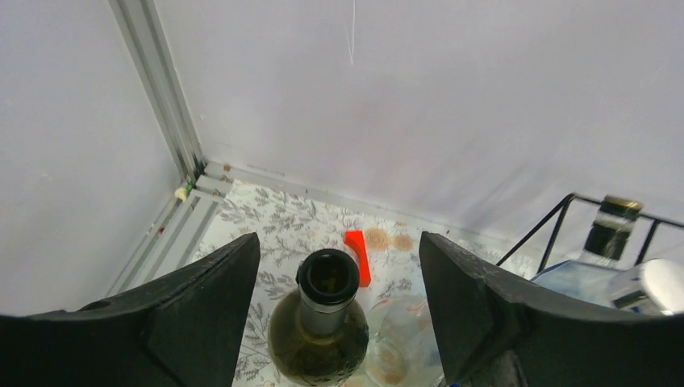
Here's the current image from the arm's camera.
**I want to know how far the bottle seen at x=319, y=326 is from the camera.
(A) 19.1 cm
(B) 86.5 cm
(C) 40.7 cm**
A

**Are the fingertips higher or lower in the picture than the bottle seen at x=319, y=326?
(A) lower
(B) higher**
B

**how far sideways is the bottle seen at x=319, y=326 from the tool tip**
1.1 cm to the left

